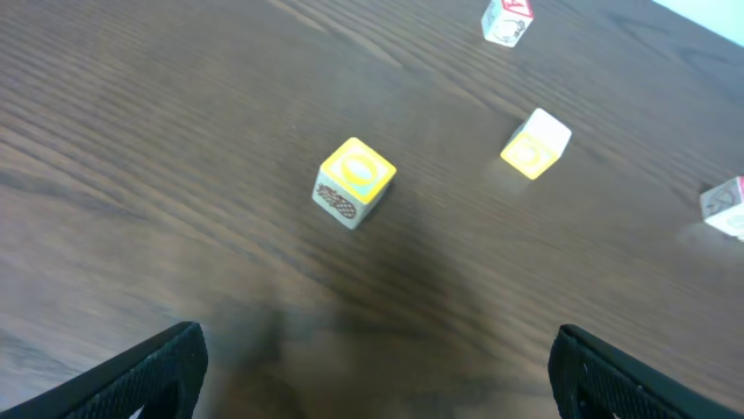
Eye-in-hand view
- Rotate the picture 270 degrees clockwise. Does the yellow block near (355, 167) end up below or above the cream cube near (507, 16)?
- below
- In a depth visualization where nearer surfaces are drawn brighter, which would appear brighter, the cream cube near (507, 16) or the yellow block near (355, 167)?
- the yellow block
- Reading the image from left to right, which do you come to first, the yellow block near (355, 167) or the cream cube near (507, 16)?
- the yellow block
